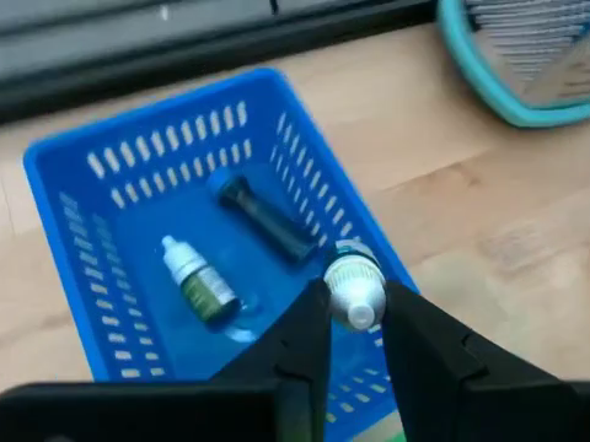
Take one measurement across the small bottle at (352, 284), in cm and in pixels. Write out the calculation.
Physical span: about 1.5 cm
Edge pixels: (330, 290), (384, 277)
Apparent span = sqrt((384 - 330)^2 + (290 - 277)^2) = 56 px
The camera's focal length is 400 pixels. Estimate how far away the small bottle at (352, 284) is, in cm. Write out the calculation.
Depth = focal length * physical span / apparent span = 400 * 1.5 / 56 = 10.7 cm
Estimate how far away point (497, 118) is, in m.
0.267
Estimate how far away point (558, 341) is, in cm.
21.2
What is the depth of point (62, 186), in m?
0.167
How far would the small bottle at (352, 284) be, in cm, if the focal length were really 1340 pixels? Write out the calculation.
Depth = focal length * physical span / apparent span = 1340 * 1.5 / 56 = 35.9 cm
